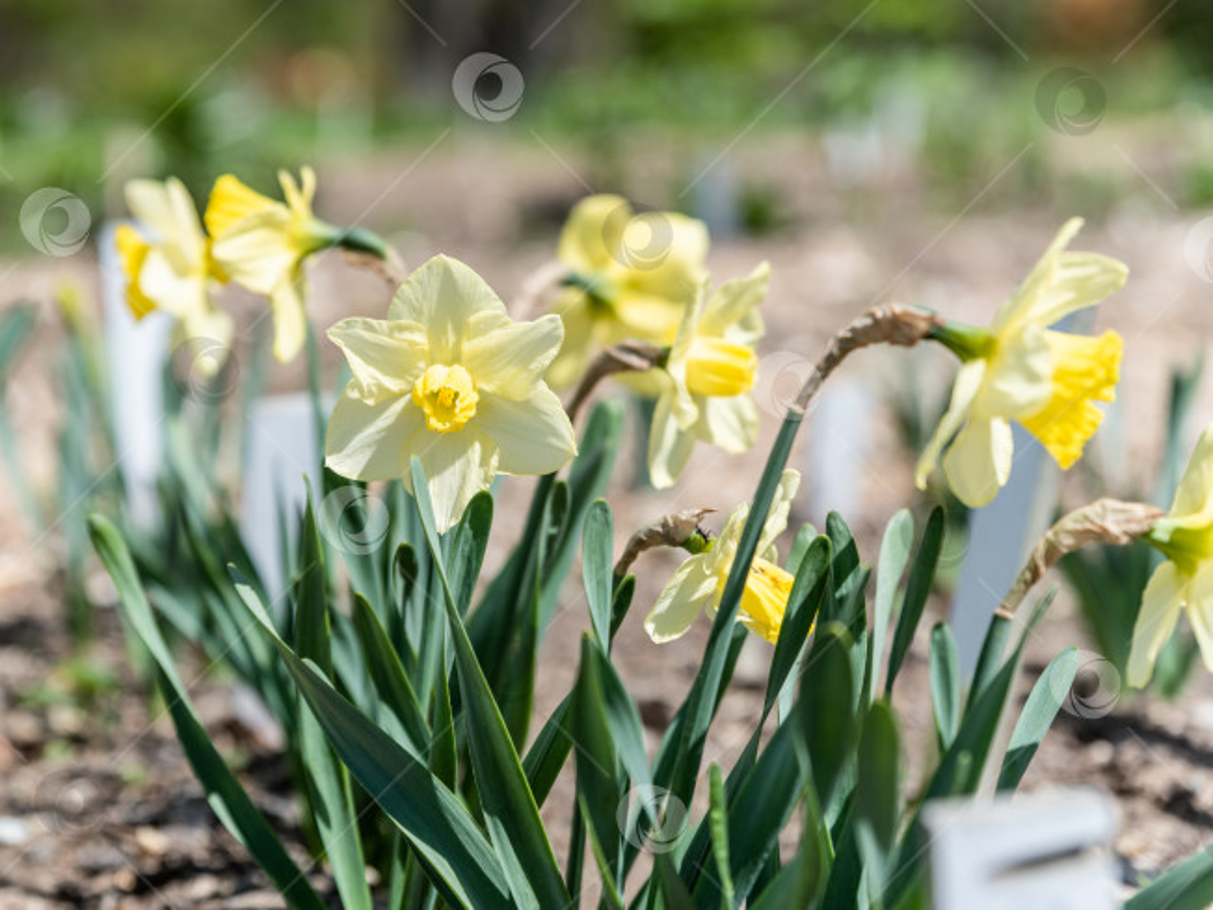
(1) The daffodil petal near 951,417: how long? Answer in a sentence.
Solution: In real life, the daffodil petal near 951,417 is about 44 mm long.
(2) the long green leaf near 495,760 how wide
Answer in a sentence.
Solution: The breadth of the long green leaf near 495,760 is about 14 mm.
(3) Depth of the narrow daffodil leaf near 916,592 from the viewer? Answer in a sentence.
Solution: The camera depth at the narrow daffodil leaf near 916,592 is 638 mm.
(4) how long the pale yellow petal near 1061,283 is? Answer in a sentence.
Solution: Physically, the pale yellow petal near 1061,283 is about 42 mm in length.
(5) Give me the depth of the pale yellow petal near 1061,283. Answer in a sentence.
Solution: The pale yellow petal near 1061,283 lies at roughly 629 mm from the camera.
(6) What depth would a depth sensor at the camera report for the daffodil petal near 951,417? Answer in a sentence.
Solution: In this image, the depth of the daffodil petal near 951,417 is roughly 620 mm.
